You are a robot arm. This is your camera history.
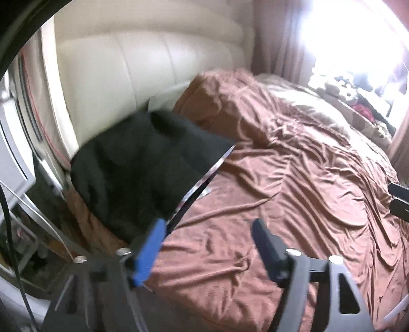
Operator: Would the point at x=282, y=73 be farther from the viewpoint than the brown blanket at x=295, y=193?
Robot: yes
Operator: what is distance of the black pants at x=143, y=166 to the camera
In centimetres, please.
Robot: 25.4 centimetres
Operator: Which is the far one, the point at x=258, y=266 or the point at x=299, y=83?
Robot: the point at x=299, y=83
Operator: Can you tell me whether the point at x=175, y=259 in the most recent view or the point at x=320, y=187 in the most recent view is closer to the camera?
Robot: the point at x=175, y=259 in the most recent view
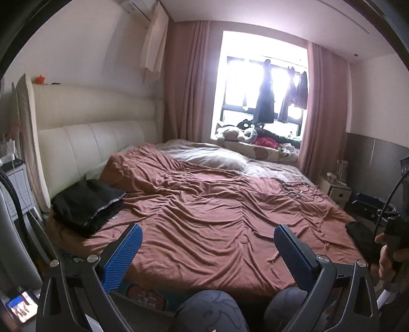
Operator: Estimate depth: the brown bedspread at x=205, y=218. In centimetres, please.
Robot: 67.7 centimetres
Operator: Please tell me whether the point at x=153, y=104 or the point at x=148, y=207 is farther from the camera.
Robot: the point at x=153, y=104
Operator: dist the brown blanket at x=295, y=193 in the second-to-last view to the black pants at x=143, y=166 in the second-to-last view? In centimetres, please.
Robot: 37.0 centimetres
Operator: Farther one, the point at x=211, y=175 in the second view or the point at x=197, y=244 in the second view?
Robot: the point at x=211, y=175 in the second view
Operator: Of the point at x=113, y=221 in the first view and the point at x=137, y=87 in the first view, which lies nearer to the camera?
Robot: the point at x=113, y=221 in the first view
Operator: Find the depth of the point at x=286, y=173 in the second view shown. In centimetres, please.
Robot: 143.1 centimetres
